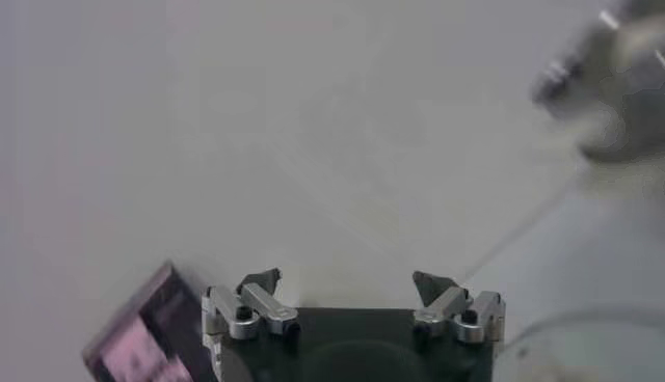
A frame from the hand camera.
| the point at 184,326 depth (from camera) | 29.2 inches |
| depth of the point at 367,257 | 27.3 inches |
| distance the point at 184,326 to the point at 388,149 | 22.7 inches |
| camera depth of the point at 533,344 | 15.9 inches |
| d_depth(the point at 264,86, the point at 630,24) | 12.8 inches |
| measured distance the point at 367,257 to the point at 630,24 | 20.5 inches |
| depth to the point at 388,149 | 26.3 inches |
